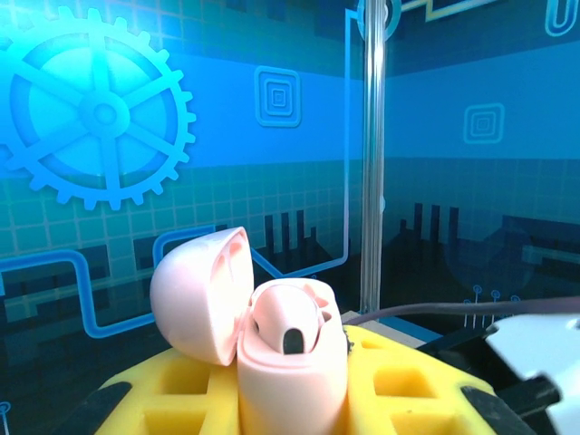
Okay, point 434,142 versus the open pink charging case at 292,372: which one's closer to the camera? The open pink charging case at 292,372.
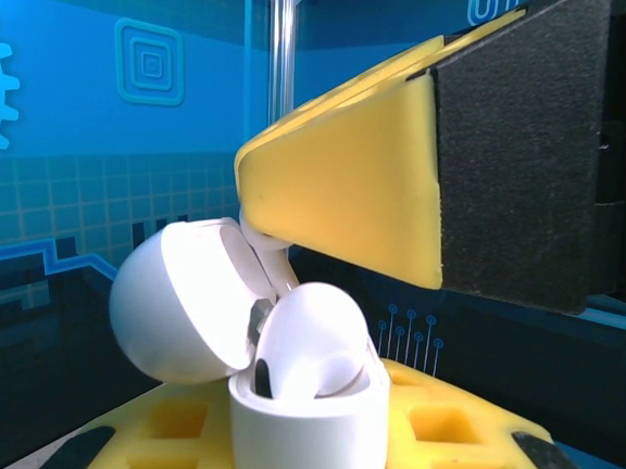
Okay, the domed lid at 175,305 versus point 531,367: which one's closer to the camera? The domed lid at 175,305.
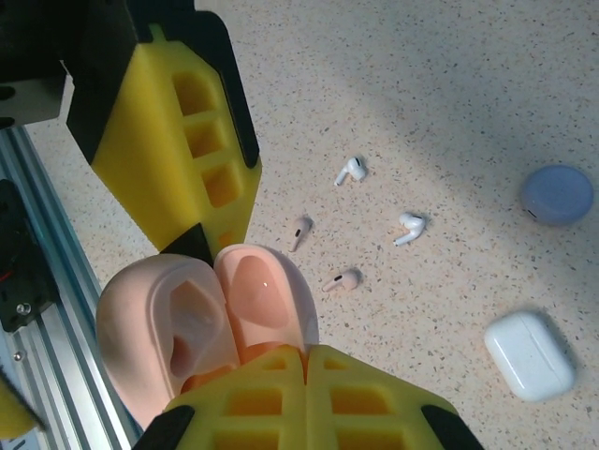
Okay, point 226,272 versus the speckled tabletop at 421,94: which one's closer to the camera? Point 226,272.
